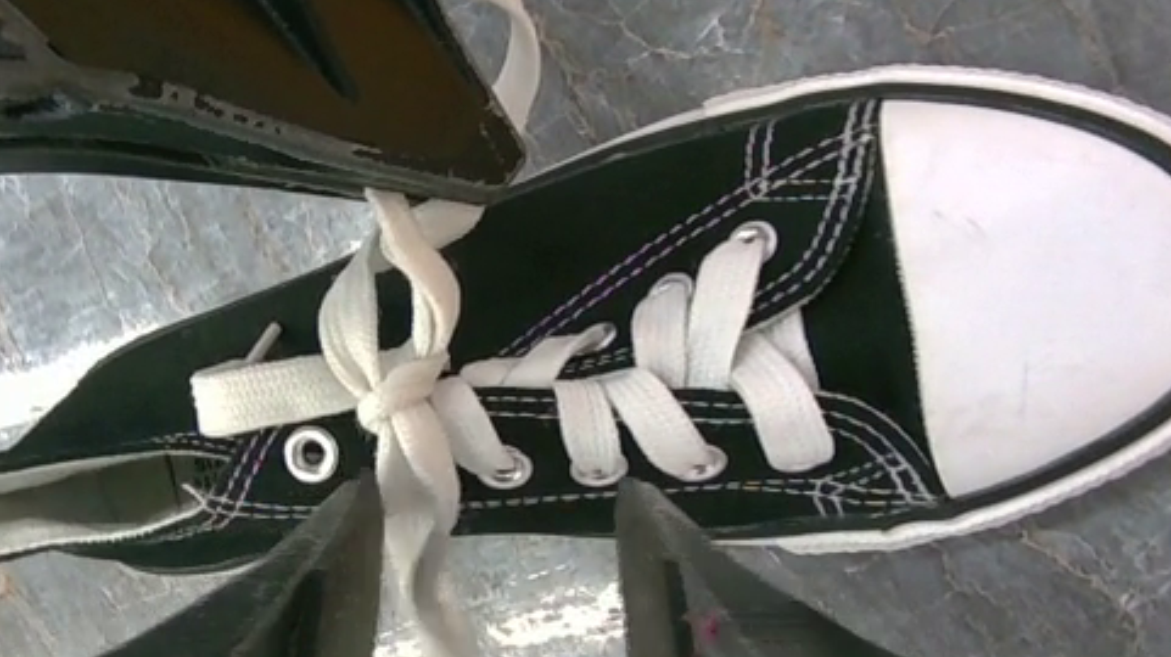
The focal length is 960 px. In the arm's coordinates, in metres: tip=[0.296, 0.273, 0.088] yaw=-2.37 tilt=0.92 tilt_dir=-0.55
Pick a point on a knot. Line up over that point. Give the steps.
Knot: at (405, 388)
Going straight down, the gripper lands at: (530, 500)
Offset right in the image ≈ -0.015 m
Offset up in the image ≈ 0.019 m
Image right, in the arm's axes = (cos(yaw), sin(yaw)) = (cos(-2.37), sin(-2.37)) = (-0.717, -0.697)
Image up, in the arm's axes = (-sin(yaw), cos(yaw)) = (0.697, -0.717)
Move = offset right × image right + offset up × image up = -0.015 × (-0.717, -0.697) + 0.019 × (0.697, -0.717) = (0.024, -0.003) m
Goal = tip + move = (0.296, 0.273) + (0.024, -0.003) = (0.320, 0.270) m
Length of the move = √(0.024² + (-0.003)²) = 0.024 m
Lined up before the move (within 0.02 m)? 0.024 ≥ 0.02, so no
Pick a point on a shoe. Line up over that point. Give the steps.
Shoe: at (875, 310)
Going straight down, the gripper lands at: (530, 500)
Offset right in the image ≈ 0.057 m
Offset up in the image ≈ 0.031 m
Image right, in the arm's axes = (cos(yaw), sin(yaw)) = (cos(-2.37), sin(-2.37)) = (-0.717, -0.697)
Image up, in the arm's axes = (-sin(yaw), cos(yaw)) = (0.697, -0.717)
Move = offset right × image right + offset up × image up = 0.057 × (-0.717, -0.697) + 0.031 × (0.697, -0.717) = (-0.019, -0.062) m
Goal = tip + move = (0.296, 0.273) + (-0.019, -0.062) = (0.277, 0.211) m
Length of the move = √((-0.019)² + (-0.062)²) = 0.065 m
Lined up before the move (within 0.02 m)? 0.065 ≥ 0.02, so no
